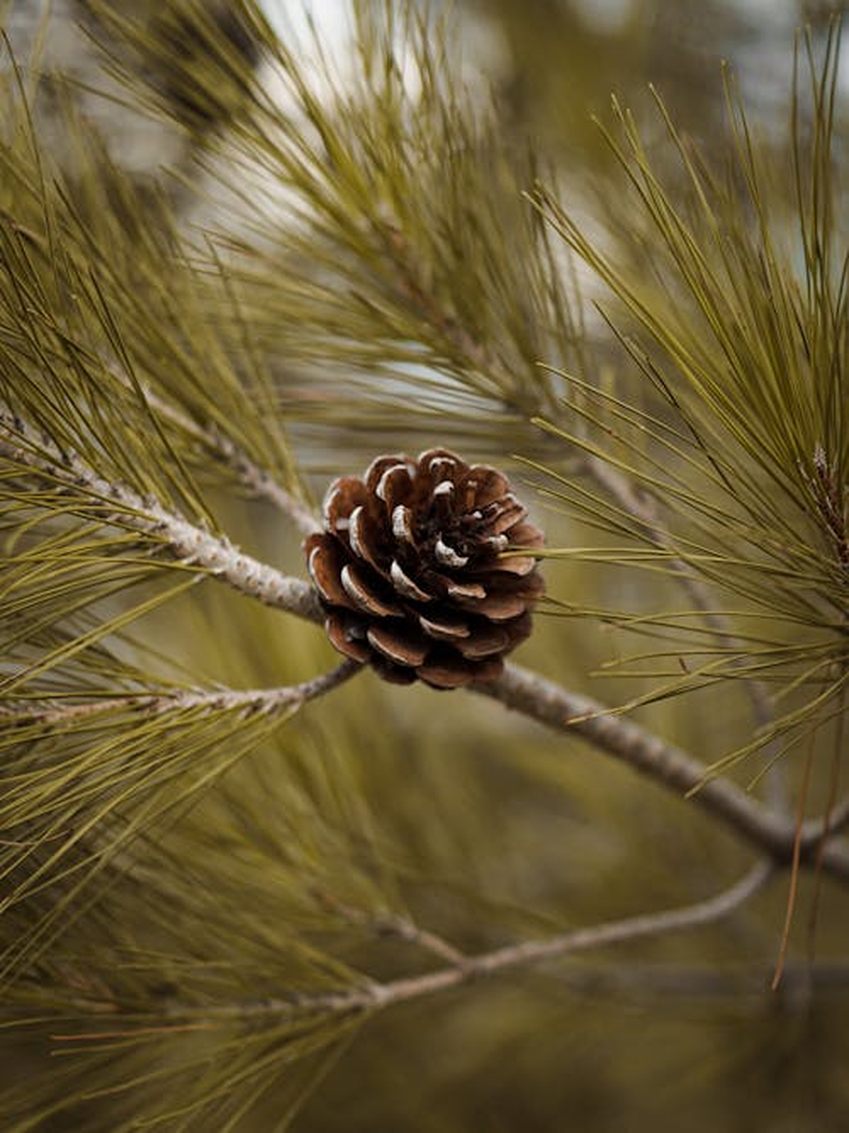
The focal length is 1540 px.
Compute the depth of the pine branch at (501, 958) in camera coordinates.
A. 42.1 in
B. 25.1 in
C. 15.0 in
C
